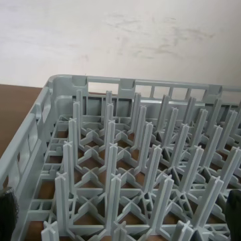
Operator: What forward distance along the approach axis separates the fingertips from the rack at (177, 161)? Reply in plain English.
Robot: Roughly 22.2 centimeters ahead of the tips.
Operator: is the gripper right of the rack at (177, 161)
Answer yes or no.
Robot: No
